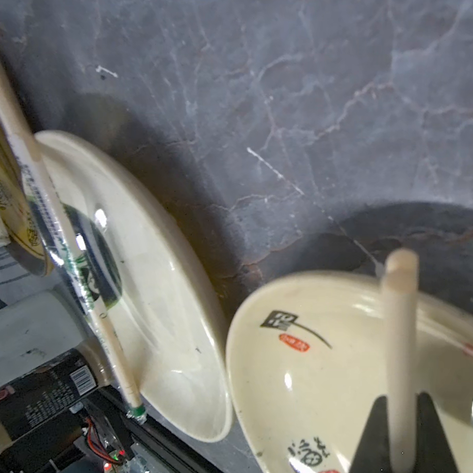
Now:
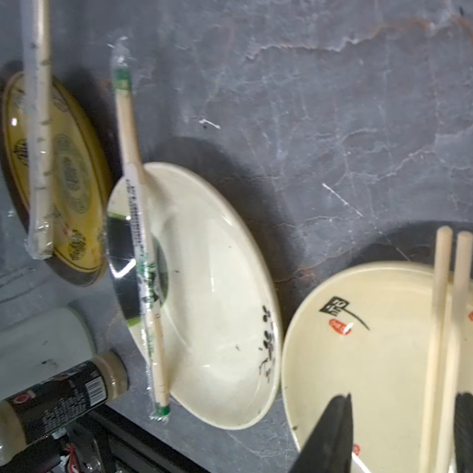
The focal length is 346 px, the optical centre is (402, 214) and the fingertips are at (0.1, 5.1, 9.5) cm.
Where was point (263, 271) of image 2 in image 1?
[196, 269]
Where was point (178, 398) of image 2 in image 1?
[149, 399]
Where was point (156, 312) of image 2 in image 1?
[99, 312]
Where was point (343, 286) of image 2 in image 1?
[278, 300]
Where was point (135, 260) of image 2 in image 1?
[60, 255]
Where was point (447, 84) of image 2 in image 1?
out of view
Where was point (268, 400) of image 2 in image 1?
[228, 418]
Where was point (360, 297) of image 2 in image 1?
[309, 311]
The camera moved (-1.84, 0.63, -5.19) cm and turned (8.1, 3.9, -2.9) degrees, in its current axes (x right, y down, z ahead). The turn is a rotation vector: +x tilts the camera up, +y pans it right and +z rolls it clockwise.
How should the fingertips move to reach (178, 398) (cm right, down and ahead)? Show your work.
In image 1: (149, 399)
Lens distortion: small
With the camera's turn undone = (149, 399) rotated by (-8.1, -3.9, 2.9) degrees = (72, 465)
Disparity in x = 72 − 178 = -106 px
Pixels from centre = 72 − 402 = -330 px
Depth = (focal length × move right − pixels from centre × move ahead) / disparity = (346 × (-1.84) − (-330) × (-5.19)) / (-106) = (-636.64 − 1712.7) / (-106) = -2349.34 / (-106) = 22.2 cm
Right of the camera ≈ -14.3 cm
Down from the camera ≈ 11.1 cm
Offset = (right, down, depth) − fingertips = (-14.3, 11.1, 22.2) − (0.1, 5.1, 9.5) = (-14.4, 6.0, 12.7) cm
If I closed now, would that point be between the fingertips? no
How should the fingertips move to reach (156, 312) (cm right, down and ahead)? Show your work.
In image 1: (99, 312)
Lens distortion: small
With the camera's turn undone = (99, 312) rotated by (-8.1, -3.9, 2.9) degrees = (31, 358)
Disparity in x = 31 − 156 = -125 px
Pixels from centre = 31 − 402 = -371 px
Depth = (focal length × move right − pixels from centre × move ahead) / disparity = (346 × (-1.84) − (-371) × (-5.19)) / (-125) = (-636.64 − 1925.49) / (-125) = -2562.13 / (-125) = 20.5 cm
Right of the camera ≈ -14.6 cm
Down from the camera ≈ 5.5 cm
Offset = (right, down, depth) − fingertips = (-14.6, 5.5, 20.5) − (0.1, 5.1, 9.5) = (-14.7, 0.4, 11.0) cm
If I closed now, would that point be between the fingertips? no
